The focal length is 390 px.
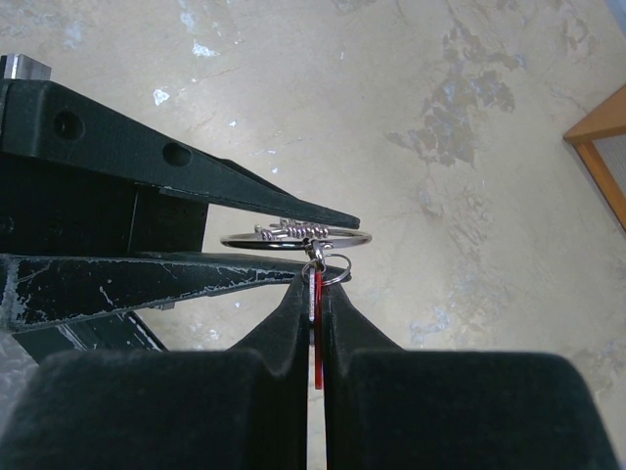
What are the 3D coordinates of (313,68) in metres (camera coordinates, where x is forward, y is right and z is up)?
(0.449, -0.007, 0.202)

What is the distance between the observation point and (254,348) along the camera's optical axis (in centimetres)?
7.8

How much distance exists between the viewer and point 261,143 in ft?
1.472

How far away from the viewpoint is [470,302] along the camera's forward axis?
49.7 cm

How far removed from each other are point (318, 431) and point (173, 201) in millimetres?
412

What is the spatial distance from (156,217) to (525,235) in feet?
1.573

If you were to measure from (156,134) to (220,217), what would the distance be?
33.0 cm

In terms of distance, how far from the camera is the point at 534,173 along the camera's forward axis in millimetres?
495

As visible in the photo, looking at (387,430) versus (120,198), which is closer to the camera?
(387,430)

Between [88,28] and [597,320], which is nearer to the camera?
[88,28]

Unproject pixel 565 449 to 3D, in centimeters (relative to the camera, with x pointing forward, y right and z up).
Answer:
(2.9, 1.9, -1.6)

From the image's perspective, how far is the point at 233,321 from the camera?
0.461m

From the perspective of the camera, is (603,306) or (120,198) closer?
(120,198)

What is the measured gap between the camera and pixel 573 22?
1.594ft

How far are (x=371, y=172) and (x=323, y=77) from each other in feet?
0.411

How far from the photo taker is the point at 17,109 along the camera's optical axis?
0.335ft

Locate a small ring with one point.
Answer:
[333,267]

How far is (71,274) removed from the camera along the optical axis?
11.3cm
